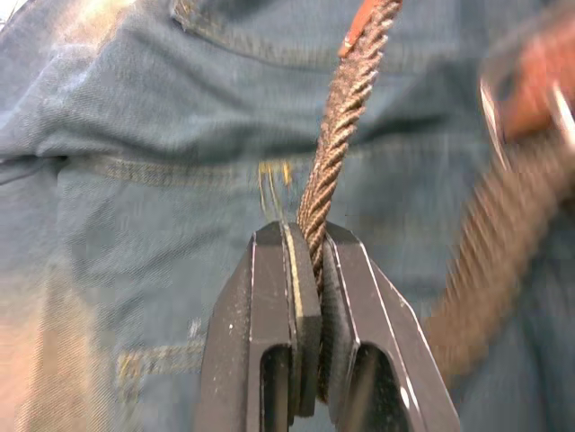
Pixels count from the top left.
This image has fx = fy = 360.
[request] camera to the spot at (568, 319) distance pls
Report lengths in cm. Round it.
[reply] Around 12 cm
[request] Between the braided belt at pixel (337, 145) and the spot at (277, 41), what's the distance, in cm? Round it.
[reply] Around 14 cm
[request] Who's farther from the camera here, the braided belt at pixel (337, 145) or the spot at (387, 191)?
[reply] The spot at (387, 191)
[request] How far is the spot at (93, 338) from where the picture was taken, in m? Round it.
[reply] Around 0.18 m
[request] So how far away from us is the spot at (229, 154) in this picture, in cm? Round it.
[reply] Around 18 cm
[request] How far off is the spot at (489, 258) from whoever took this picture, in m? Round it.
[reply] Around 0.12 m
